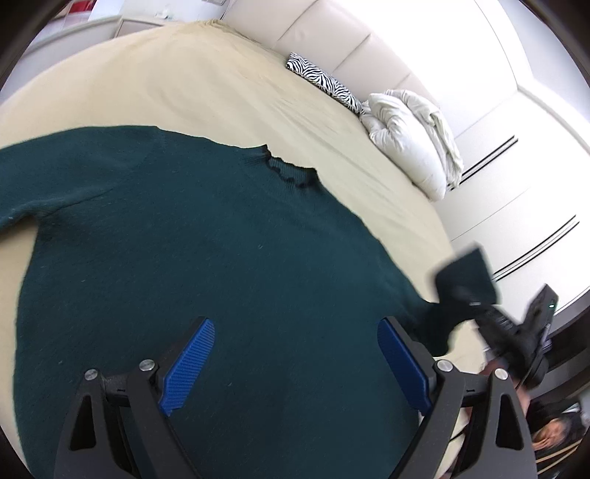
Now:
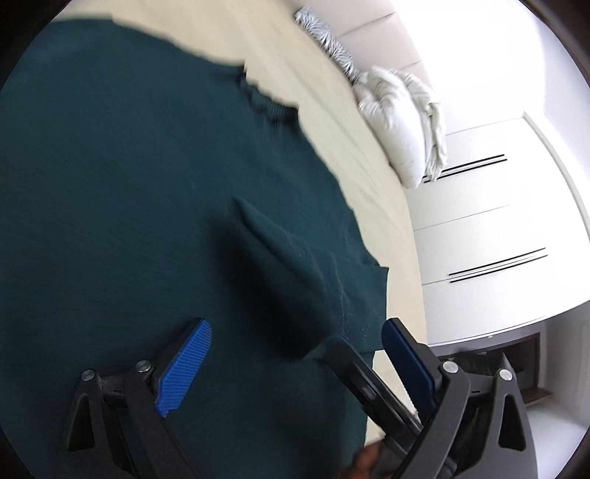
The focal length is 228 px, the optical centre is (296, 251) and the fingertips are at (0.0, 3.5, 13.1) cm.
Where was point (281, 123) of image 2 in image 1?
[307, 186]
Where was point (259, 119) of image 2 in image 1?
[290, 188]
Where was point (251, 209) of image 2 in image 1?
[300, 255]
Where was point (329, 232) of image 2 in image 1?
[361, 260]
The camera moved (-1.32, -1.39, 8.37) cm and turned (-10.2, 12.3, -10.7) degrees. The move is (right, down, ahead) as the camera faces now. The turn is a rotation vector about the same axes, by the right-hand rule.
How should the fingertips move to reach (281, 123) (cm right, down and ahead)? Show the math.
Match in image 1: (307, 186)
Lens distortion: too large to triangulate
Depth by eye ≈ 24.9 cm
Right of the camera ≈ -1.9 cm
Down from the camera ≈ -15.9 cm
From the fingertips = (right, down, depth) − fingertips = (-1.9, -15.9, 24.9) − (0.0, 3.5, 13.1) = (-1.9, -19.4, 11.8) cm
Between the fingers? no
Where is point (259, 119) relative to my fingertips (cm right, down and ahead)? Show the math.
Match in image 1: (290, 188)
Lens distortion: too large to triangulate
Depth by eye ≈ 21.4 cm
Right of the camera ≈ -4.0 cm
Down from the camera ≈ -14.4 cm
From the fingertips = (right, down, depth) − fingertips = (-4.0, -14.4, 21.4) − (0.0, 3.5, 13.1) = (-4.0, -17.9, 8.3) cm
Between the fingers? no
